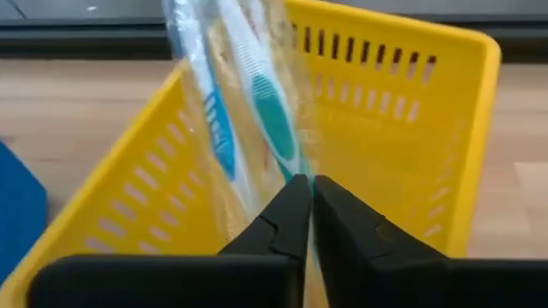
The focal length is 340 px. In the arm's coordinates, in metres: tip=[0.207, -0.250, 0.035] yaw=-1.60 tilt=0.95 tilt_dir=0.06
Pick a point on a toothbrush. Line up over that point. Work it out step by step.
Toothbrush: pixel (229, 155)
Going straight down, the gripper lands at: (323, 232)
Error right in the image ≈ -0.027 m
Error up in the image ≈ 0.007 m
Image right, in the arm's axes = (cos(yaw), sin(yaw)) = (cos(-1.60), sin(-1.60)) = (-0.029, -1.000)
Image up, in the arm's axes = (-sin(yaw), cos(yaw)) = (1.000, -0.029)
Move = error right × image right + error up × image up = -0.027 × (-0.029, -1.000) + 0.007 × (1.000, -0.029) = (0.008, 0.027) m
New position = tip + move = (0.207, -0.250) + (0.008, 0.027) = (0.215, -0.223) m
Length of the move = √(0.008² + 0.027²) = 0.028 m
Already lined up (within 0.02 m)? 0.028 ≥ 0.02, so no
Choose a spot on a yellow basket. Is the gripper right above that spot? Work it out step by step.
Yellow basket: pixel (403, 71)
Going straight down, the gripper lands at: (323, 232)
Error right in the image ≈ 0.040 m
Error up in the image ≈ 0.060 m
Image right, in the arm's axes = (cos(yaw), sin(yaw)) = (cos(-1.60), sin(-1.60)) = (-0.029, -1.000)
Image up, in the arm's axes = (-sin(yaw), cos(yaw)) = (1.000, -0.029)
Move = error right × image right + error up × image up = 0.040 × (-0.029, -1.000) + 0.060 × (1.000, -0.029) = (0.059, -0.042) m
New position = tip + move = (0.207, -0.250) + (0.059, -0.042) = (0.266, -0.292) m
Length of the move = √(0.059² + (-0.042)²) = 0.072 m
Lined up (within 0.02 m)? 0.072 ≥ 0.02, so no
